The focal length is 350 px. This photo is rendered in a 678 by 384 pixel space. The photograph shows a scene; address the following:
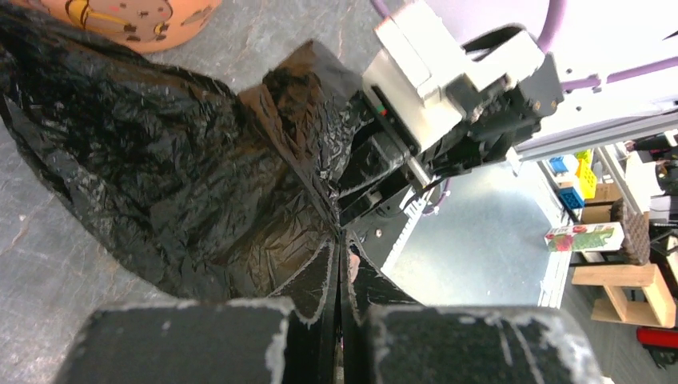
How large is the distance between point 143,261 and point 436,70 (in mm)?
280

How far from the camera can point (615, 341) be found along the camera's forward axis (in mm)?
2673

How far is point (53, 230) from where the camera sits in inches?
11.51

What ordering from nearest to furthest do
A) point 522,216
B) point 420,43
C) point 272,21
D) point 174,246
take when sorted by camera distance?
point 420,43 < point 174,246 < point 272,21 < point 522,216

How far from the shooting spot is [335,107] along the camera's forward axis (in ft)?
0.640

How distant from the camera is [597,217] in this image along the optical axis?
1.886m

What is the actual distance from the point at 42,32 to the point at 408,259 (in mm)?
480

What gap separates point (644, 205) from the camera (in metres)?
1.170

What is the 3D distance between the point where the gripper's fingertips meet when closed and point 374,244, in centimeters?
35.0

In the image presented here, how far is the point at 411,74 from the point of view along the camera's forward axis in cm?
15.6

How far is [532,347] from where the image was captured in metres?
0.031

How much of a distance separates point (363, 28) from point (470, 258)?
436 millimetres

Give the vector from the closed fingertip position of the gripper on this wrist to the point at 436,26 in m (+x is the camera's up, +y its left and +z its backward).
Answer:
(0.093, -0.043, -0.003)

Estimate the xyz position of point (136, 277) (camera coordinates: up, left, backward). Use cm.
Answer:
(-7.9, 19.5, -32.1)

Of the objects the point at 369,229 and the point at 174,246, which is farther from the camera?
the point at 369,229

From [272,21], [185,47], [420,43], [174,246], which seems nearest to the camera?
[420,43]

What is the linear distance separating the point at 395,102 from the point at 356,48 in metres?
0.388

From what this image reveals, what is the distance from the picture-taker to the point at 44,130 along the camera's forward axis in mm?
274

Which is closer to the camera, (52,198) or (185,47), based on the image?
(52,198)

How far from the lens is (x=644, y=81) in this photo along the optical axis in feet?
0.954

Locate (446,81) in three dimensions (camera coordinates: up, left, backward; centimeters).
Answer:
(4.9, -4.5, -15.2)

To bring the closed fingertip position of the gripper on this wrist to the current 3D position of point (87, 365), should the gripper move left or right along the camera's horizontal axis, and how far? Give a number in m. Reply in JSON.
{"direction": "left", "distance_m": 0.021}

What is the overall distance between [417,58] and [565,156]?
34.95 inches

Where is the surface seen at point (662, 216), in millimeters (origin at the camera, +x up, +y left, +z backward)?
(-223, -3045, -3273)

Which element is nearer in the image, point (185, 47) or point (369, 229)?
point (185, 47)

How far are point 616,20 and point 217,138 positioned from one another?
0.626m

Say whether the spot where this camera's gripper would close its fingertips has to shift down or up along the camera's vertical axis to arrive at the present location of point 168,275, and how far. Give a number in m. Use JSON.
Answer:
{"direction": "down", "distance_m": 0.052}
